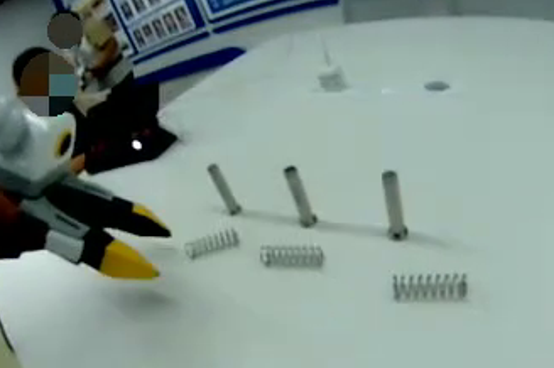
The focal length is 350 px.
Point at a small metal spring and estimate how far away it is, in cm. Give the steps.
Location: (271, 255)
Endpoints: (260, 256), (323, 256)
Size in pixels = 323 - 260 = 63 px
True size: about 5.3 cm
Distance from the camera = focal length * true size / size in pixels = 350 * 5.3 / 63 = 29.4 cm
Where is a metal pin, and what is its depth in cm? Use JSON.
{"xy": [304, 213], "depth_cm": 30.8}
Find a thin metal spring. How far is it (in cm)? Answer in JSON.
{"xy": [411, 286], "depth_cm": 22.3}
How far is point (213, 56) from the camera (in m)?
2.773
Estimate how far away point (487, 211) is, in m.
0.256
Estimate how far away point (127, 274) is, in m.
0.273
